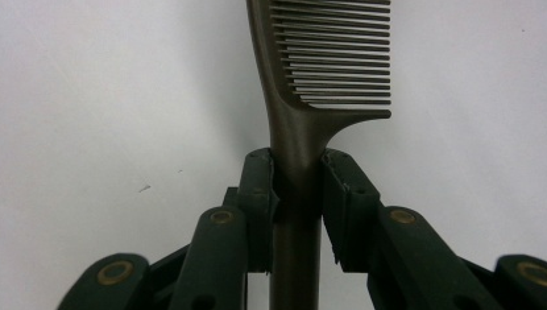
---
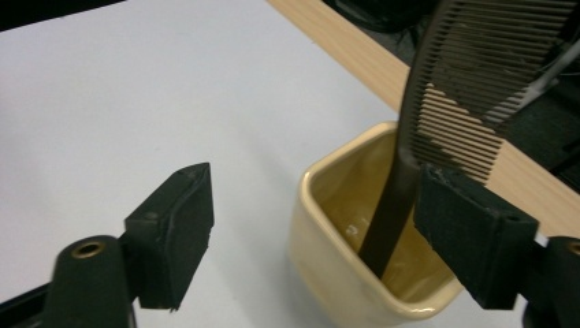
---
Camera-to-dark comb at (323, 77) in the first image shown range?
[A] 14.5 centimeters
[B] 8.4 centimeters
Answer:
B
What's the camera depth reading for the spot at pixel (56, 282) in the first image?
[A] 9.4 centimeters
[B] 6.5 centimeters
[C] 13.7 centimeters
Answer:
C
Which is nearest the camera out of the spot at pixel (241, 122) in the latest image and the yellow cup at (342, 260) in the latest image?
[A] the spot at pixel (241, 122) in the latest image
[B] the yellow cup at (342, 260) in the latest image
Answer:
B
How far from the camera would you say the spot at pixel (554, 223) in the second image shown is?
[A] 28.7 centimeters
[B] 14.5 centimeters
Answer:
A
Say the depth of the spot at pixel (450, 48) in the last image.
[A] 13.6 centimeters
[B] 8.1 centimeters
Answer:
A
